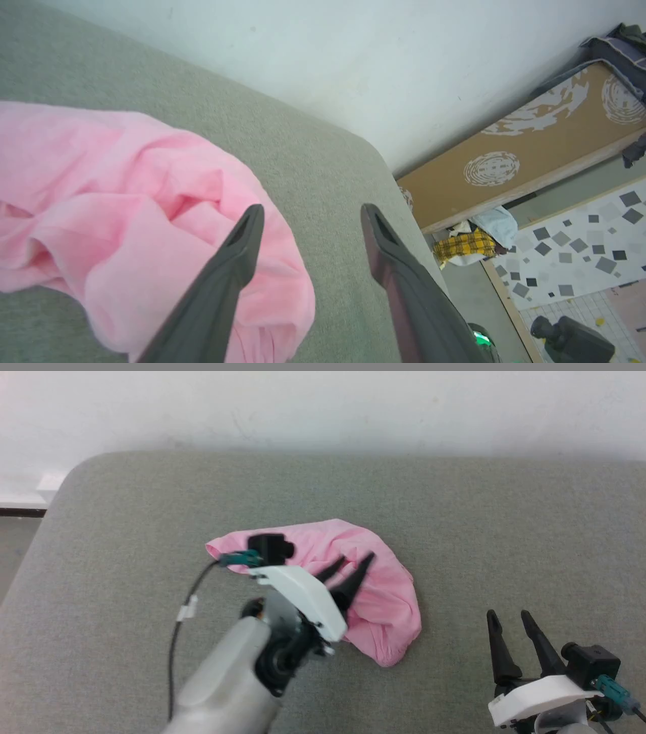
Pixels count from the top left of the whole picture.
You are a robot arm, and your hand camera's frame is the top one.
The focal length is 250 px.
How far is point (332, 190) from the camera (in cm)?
39.0
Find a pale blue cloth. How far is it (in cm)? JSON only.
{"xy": [497, 224], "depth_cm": 121.8}
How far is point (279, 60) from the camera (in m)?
0.520
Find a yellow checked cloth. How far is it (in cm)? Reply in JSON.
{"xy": [464, 244], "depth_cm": 124.1}
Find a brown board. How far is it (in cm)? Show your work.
Pixel: (530, 152)
Opposite edges: (503, 117), (545, 186)
Size in the image = sqrt((545 - 503)**2 + (186 - 117)**2) = 81 px
Physical size ~ 28.4 cm
Depth = focal length * physical size / size in the image = 250 * 28.4 / 81 = 87.7 cm
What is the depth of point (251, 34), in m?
0.458
